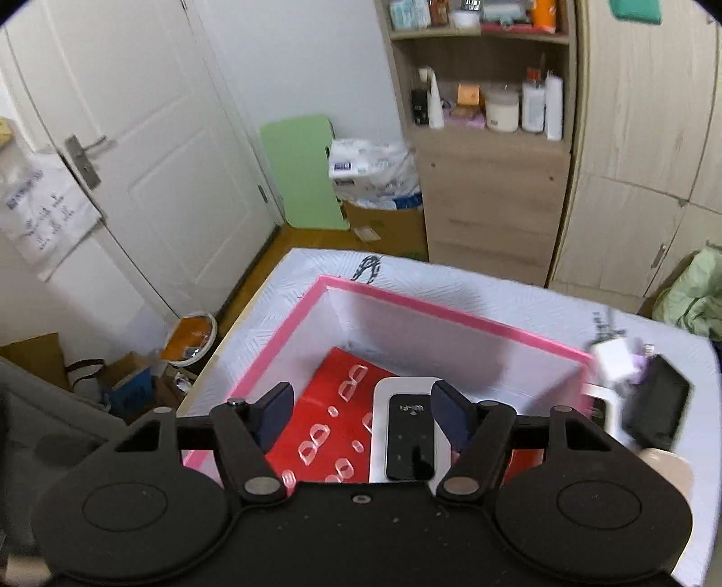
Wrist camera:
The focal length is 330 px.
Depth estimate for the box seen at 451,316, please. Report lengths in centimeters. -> 23.3
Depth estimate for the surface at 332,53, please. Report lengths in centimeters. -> 102.7
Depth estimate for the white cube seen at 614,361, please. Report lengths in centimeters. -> 26.0
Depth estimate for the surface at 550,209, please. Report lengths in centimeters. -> 89.0
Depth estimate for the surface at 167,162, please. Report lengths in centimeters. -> 107.4
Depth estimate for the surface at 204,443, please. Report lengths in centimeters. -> 8.7
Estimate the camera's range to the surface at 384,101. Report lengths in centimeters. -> 114.3
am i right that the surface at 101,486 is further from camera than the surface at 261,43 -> no
